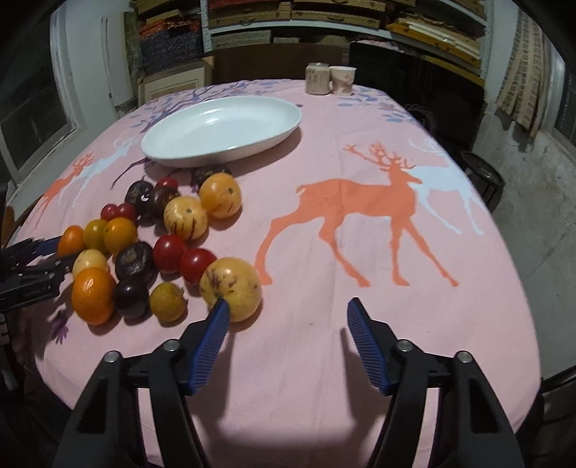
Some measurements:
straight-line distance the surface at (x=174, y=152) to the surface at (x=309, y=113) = 268 mm
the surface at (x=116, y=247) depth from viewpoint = 157 mm
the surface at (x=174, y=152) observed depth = 285 mm
